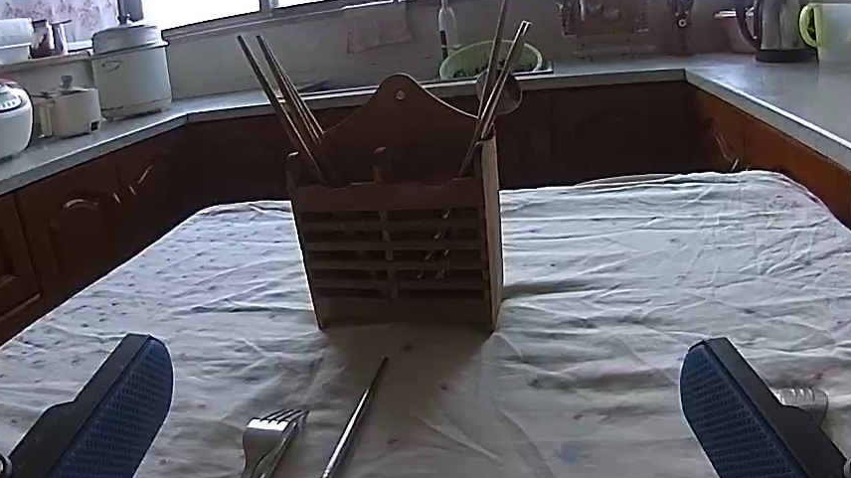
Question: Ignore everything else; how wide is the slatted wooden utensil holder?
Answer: 15.2 cm

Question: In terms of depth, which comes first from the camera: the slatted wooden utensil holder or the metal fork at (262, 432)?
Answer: the metal fork

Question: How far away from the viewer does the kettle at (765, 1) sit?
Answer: 141.5 cm

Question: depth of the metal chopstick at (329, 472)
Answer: 29.2 cm

